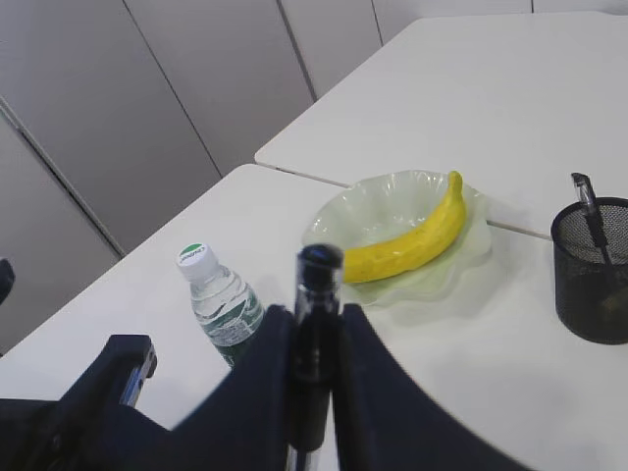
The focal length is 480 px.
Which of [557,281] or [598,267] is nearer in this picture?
[598,267]

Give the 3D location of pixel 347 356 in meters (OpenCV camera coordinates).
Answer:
(0.006, 0.026, 0.090)

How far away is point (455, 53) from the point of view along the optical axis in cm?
98.9

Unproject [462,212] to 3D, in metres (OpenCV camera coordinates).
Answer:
(0.167, -0.005, 0.549)

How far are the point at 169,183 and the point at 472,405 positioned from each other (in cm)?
118.0

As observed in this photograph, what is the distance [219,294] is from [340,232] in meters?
0.221

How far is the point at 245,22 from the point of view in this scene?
1.445 m

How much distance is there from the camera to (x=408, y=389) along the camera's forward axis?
8.0 centimetres

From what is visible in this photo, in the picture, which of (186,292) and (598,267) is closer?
(598,267)

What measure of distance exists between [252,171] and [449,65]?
1.451 feet

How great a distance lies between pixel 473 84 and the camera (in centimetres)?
86.5

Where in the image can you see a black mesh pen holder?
(593,285)

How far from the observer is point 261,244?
0.707 metres

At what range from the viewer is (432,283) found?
542 millimetres

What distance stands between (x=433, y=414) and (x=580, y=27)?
101.9 centimetres

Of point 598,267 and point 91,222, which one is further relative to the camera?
point 91,222

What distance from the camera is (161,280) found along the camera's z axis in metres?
0.723

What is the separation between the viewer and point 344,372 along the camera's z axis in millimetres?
89
